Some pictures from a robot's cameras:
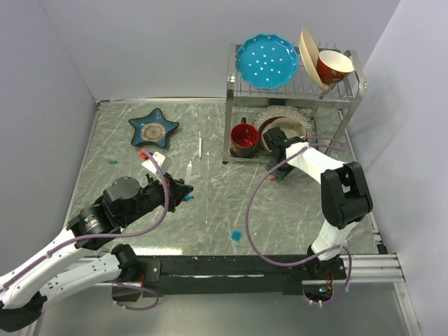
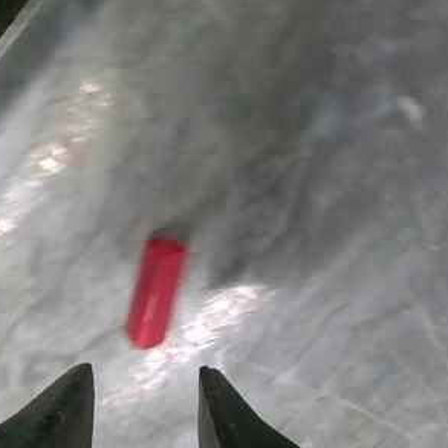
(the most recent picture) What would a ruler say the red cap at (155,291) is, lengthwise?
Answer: about 0.03 m
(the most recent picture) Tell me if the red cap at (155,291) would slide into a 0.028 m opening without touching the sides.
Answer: yes
